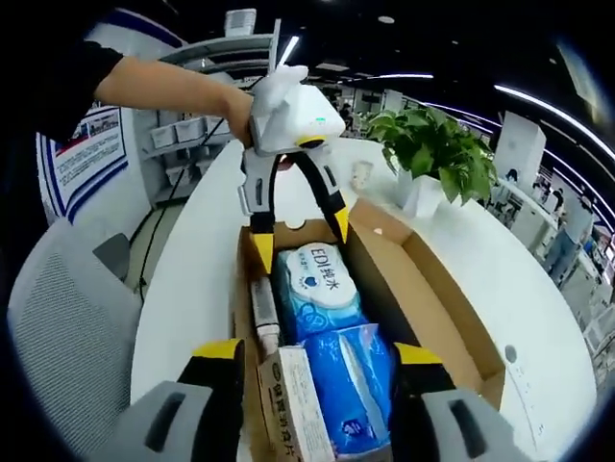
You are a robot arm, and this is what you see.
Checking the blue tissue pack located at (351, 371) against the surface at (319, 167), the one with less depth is the blue tissue pack located at (351, 371).
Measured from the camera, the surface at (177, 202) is two hundred centimetres away.
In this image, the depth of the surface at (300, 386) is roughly fourteen centimetres.
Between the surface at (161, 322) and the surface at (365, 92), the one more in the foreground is the surface at (161, 322).
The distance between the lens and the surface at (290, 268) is twenty-five centimetres.
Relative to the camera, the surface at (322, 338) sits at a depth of nineteen centimetres.
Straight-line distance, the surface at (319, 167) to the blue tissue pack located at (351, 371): twenty-one centimetres.
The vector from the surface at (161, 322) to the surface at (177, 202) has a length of two hundred forty-one centimetres.
